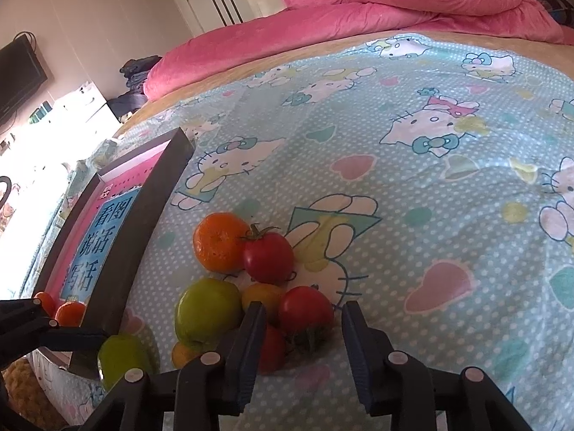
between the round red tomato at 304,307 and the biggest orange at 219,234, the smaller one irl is the round red tomato.
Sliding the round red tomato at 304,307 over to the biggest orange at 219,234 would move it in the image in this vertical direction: up.
